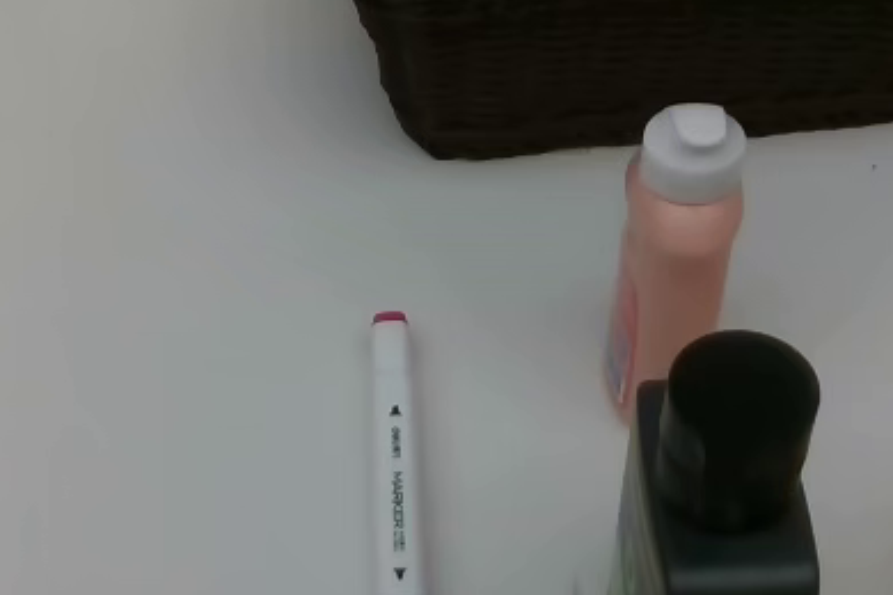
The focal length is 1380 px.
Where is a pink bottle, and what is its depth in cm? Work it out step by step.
Pixel: (678, 252)
Opposite edges: (621, 251), (726, 263)
Apparent span = √((726 - 621)² + (263 - 251)²) = 106 px
True span ≈ 3.1 cm
Depth = focal length · true span / apparent span = 1380 · 3.1 / 106 = 40.4 cm
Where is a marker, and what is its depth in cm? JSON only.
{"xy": [397, 522], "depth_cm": 41.6}
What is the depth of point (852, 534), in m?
0.429
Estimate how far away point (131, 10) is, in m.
0.592
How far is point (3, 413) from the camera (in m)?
0.462
